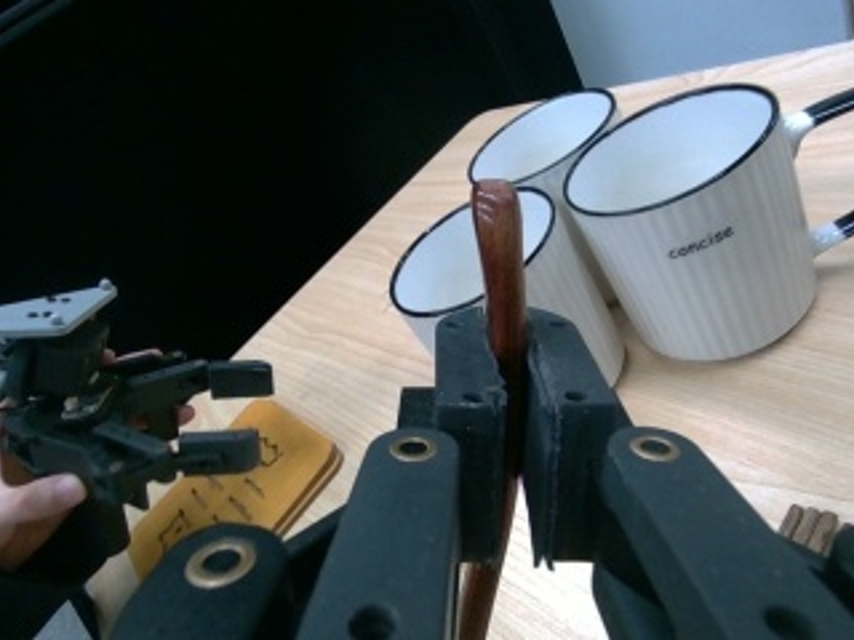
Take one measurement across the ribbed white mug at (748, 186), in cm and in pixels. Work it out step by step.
Actual span ≈ 10.5 cm
Edges: (700, 90), (808, 304)
Apparent span = √((808 − 700)² + (304 − 90)²) = 240 px
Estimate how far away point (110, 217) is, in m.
1.15
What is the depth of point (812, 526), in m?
0.19
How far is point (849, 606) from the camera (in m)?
0.05
